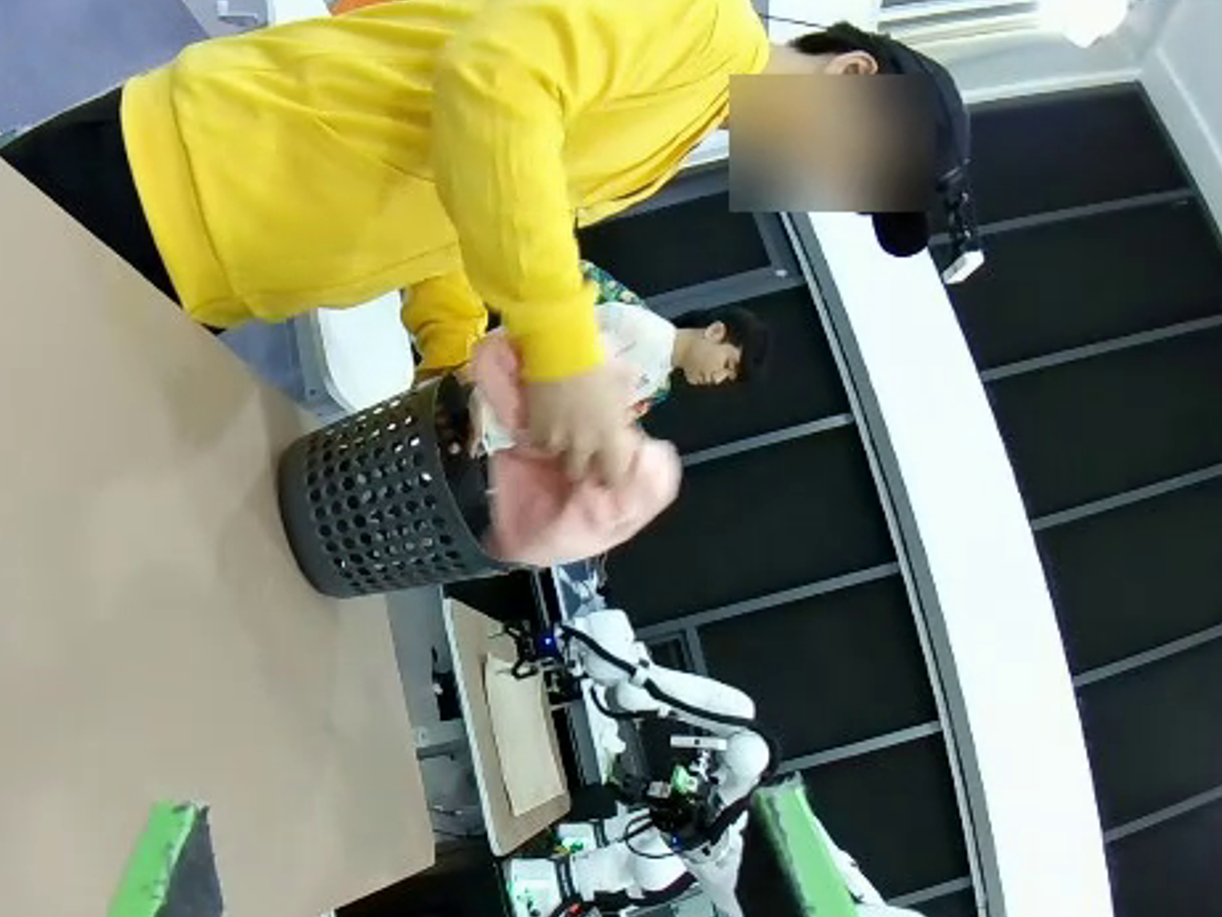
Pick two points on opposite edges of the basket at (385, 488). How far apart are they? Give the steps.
Physical size ≈ 19.6 cm
Edges: (364, 411), (406, 586)
Apparent size = sqrt((406 - 364)^2 + (586 - 411)^2) = 180 px
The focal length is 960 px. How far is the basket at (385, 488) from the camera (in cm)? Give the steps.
Depth = focal length * physical size / apparent size = 960 * 19.6 / 180 = 104.5 cm
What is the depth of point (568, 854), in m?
2.401
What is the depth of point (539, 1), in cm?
75.4
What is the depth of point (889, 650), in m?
4.167
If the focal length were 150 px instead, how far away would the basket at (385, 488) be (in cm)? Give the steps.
Depth = focal length * physical size / apparent size = 150 * 19.6 / 180 = 16.3 cm
